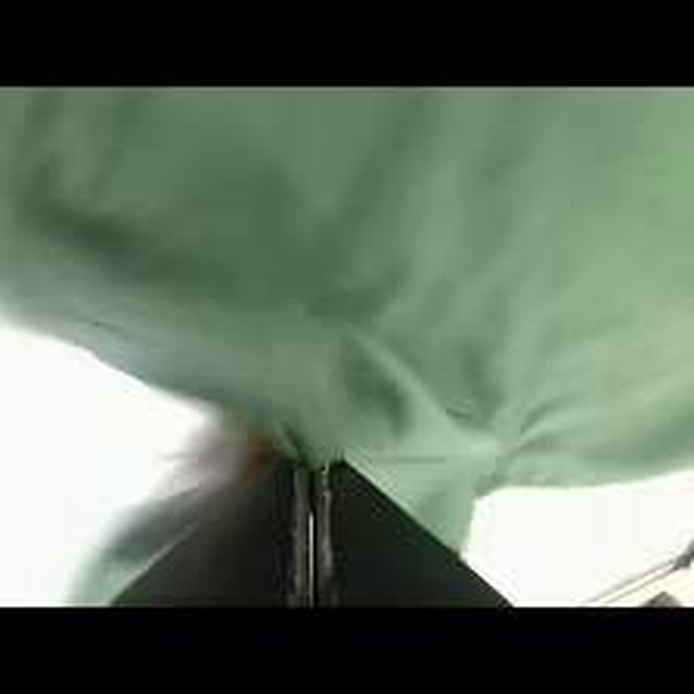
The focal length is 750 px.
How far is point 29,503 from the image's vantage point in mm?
181
